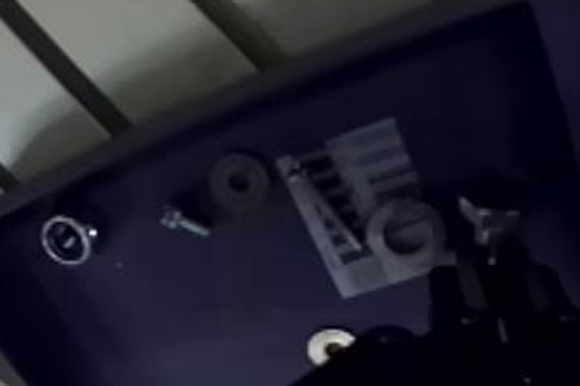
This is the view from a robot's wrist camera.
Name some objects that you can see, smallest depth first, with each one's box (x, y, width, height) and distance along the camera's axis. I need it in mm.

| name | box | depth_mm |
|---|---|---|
| silver metal part | [281, 160, 82, 90] | 172 |
| metal bolt | [160, 206, 51, 31] | 178 |
| gray washer | [209, 152, 62, 62] | 180 |
| silver metal part | [41, 214, 57, 53] | 182 |

